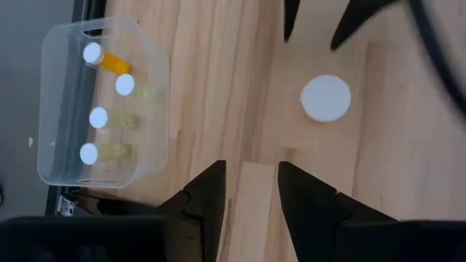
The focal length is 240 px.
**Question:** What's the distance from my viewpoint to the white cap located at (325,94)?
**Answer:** Approximately 22.3 centimetres

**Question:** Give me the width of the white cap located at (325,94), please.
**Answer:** Approximately 4.4 centimetres

